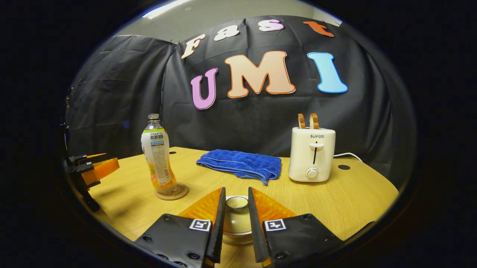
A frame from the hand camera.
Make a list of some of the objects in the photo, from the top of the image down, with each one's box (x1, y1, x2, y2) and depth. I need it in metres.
1. orange letter M: [224, 51, 295, 98]; 0.531 m
2. pink letter U: [190, 68, 218, 109]; 0.817 m
3. bread slice: [309, 113, 319, 129]; 0.337 m
4. bread slice: [298, 113, 306, 129]; 0.355 m
5. plastic bottle: [141, 114, 177, 195]; 0.212 m
6. white toaster: [288, 127, 336, 182]; 0.270 m
7. blue towel: [196, 149, 281, 185]; 0.411 m
8. round brown coaster: [154, 183, 189, 200]; 0.267 m

